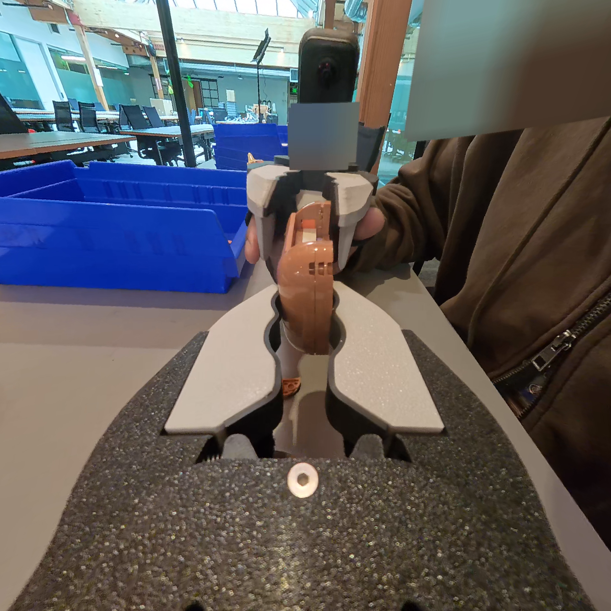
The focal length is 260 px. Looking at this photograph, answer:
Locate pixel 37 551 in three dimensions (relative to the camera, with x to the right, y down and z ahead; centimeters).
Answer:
(-12.9, 11.8, 12.3)

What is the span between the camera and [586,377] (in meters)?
0.168

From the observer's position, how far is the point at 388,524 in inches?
1.73

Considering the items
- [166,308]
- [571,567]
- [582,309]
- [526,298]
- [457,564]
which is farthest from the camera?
[166,308]

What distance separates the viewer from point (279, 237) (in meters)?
0.188

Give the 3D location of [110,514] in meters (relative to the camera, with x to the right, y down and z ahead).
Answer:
(-0.037, 0.040, 0.049)

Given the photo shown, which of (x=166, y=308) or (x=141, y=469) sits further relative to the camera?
(x=166, y=308)

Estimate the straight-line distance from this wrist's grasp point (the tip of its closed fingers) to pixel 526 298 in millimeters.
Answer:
192

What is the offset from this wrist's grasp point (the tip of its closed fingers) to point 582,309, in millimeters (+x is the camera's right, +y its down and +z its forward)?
(188, 12, 29)

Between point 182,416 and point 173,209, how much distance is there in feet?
0.736

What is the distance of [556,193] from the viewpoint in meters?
0.192

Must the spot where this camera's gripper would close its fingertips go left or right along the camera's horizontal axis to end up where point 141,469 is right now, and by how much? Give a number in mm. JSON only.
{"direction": "left", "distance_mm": 34}

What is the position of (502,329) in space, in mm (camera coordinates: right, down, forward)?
(174, 22, 227)

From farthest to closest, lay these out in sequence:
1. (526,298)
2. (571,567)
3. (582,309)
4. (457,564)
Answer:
(526,298) → (582,309) → (571,567) → (457,564)

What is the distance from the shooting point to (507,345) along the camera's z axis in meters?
0.223

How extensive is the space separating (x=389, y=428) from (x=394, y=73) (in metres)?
1.841

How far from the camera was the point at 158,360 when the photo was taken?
221 millimetres

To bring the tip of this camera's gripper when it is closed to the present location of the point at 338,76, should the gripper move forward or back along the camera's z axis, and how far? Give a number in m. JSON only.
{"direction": "forward", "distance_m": 0.049}

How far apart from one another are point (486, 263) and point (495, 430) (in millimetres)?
233

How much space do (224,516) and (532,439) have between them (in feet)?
0.831

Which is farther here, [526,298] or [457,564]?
[526,298]

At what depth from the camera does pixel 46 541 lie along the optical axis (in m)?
0.126

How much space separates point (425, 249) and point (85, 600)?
411 mm

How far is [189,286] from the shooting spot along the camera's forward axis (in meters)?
0.299

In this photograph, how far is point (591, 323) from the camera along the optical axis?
0.553 ft

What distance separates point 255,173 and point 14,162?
2.436 meters

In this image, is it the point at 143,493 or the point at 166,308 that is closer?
the point at 143,493
